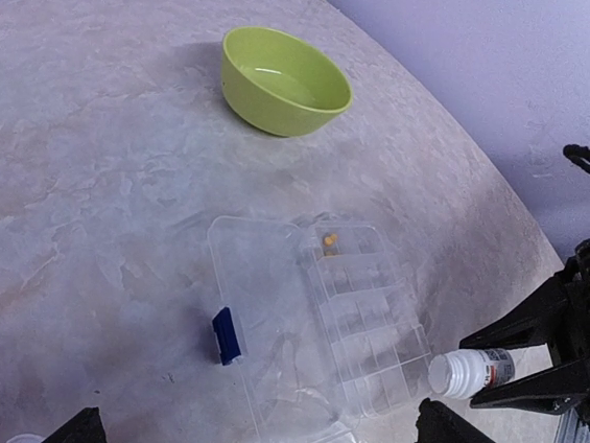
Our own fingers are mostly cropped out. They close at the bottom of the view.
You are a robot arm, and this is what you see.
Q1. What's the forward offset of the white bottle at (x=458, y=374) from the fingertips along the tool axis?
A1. 70 mm

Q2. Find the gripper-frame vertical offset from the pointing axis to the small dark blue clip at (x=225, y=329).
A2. down by 26 mm

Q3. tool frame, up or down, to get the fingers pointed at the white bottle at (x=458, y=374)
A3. down

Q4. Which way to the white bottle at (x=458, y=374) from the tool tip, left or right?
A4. right

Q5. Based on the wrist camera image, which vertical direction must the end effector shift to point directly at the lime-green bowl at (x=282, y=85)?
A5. up

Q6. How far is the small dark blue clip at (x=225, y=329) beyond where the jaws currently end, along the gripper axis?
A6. 79 mm

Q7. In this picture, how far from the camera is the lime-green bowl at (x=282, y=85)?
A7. 313 mm

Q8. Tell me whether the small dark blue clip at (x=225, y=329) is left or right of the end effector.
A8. left

